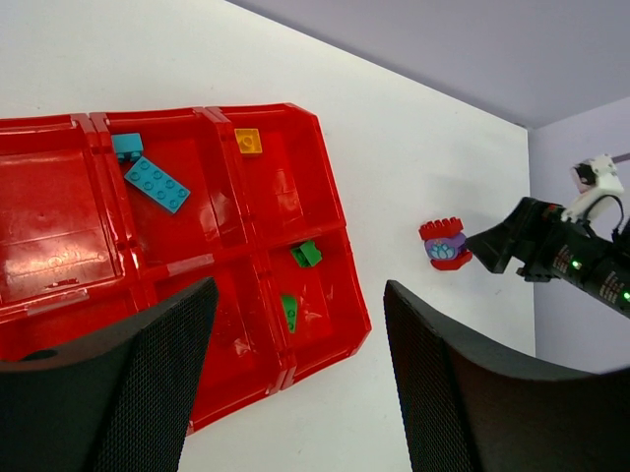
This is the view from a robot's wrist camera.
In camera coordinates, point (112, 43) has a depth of 43.0 centimetres.
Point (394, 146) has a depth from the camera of 63.4 centimetres.
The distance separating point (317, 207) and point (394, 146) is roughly 22.0 centimetres.
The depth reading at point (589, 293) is 41.2 centimetres.
